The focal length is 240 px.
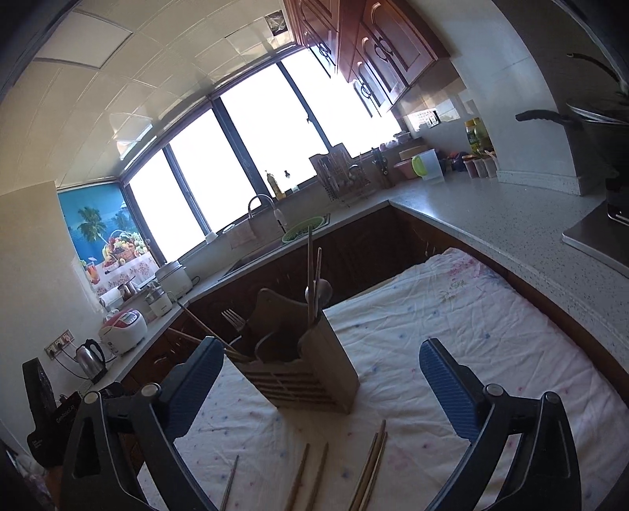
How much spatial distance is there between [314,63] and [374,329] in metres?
2.173

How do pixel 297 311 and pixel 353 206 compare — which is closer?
pixel 297 311

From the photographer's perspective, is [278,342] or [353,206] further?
[353,206]

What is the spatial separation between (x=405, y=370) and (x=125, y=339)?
1.408 meters

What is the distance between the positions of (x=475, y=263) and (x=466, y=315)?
0.157 m

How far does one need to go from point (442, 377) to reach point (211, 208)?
7.547 ft

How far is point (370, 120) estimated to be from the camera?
5.217 feet

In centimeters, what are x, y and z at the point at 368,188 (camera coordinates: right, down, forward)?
(33.3, -55.3, 156.6)

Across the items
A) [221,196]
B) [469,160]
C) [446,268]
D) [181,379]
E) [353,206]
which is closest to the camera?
[181,379]

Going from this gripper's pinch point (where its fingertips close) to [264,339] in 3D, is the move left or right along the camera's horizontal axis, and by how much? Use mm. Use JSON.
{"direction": "left", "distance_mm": 73}

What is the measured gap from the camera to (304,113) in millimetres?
1701

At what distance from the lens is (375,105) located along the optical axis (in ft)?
4.183

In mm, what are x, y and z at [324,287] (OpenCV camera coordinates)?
(5, 22, 301)

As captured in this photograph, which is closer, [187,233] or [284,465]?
[284,465]

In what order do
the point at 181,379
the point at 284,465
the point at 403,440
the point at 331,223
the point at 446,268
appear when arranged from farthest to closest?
the point at 331,223
the point at 446,268
the point at 284,465
the point at 403,440
the point at 181,379

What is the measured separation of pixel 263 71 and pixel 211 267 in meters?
1.842

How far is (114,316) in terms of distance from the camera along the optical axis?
3.416 feet

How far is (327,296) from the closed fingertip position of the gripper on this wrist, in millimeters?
170

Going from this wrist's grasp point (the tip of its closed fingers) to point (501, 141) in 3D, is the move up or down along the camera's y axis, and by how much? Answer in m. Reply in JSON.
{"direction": "up", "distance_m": 0.436}

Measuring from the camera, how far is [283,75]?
156.4cm

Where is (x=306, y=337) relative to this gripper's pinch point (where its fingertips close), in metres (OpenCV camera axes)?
(-0.016, 0.038, 0.132)

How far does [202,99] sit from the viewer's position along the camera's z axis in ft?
5.264

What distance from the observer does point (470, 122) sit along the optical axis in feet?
2.615

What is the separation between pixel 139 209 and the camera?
2.010m

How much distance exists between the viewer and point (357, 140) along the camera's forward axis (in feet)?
5.729

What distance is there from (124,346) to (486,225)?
5.478 feet

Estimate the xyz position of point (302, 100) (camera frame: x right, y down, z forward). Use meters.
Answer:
(-0.140, -1.412, 1.649)
